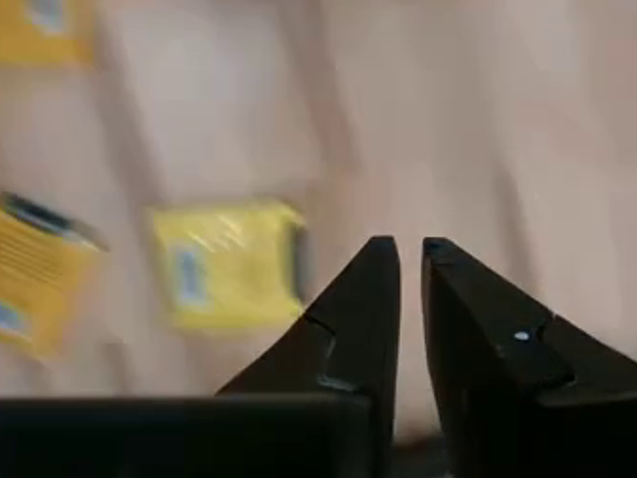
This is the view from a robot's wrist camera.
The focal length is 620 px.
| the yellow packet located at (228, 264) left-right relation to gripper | left |
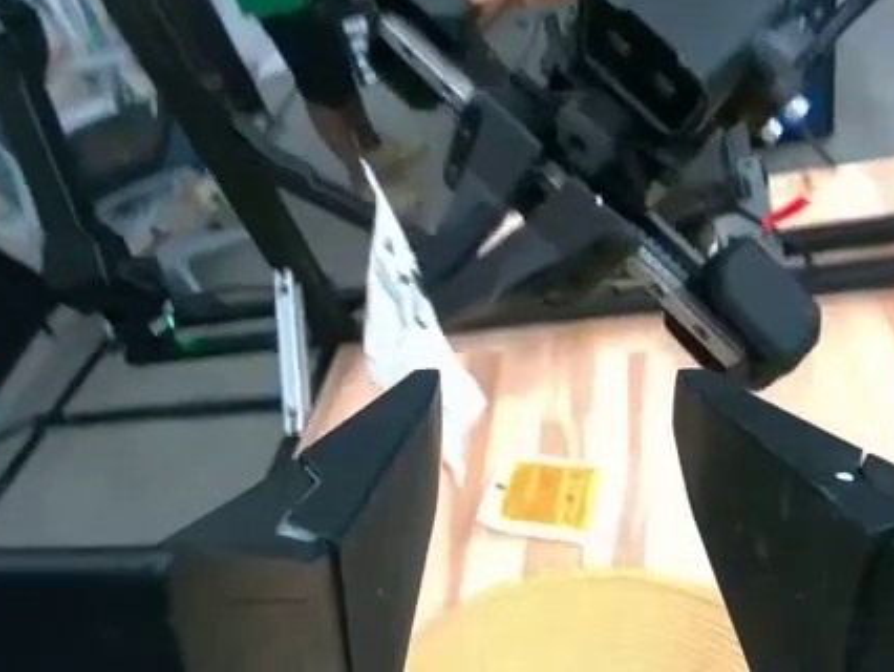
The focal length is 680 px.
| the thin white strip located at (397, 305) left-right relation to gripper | left |
